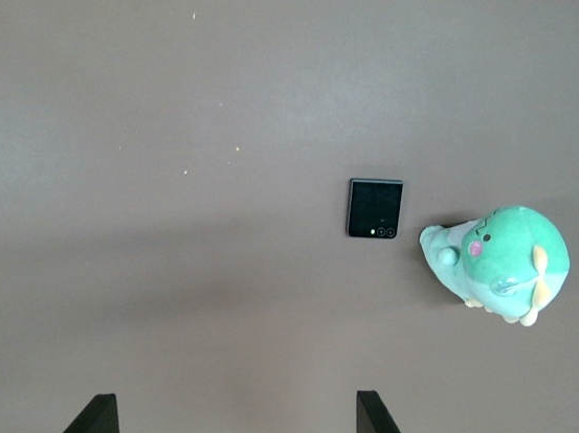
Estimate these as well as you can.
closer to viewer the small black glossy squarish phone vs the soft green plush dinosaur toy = The soft green plush dinosaur toy
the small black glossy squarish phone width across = 7.2 cm
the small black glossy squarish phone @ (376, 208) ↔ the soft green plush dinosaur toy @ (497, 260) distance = 18.4 cm
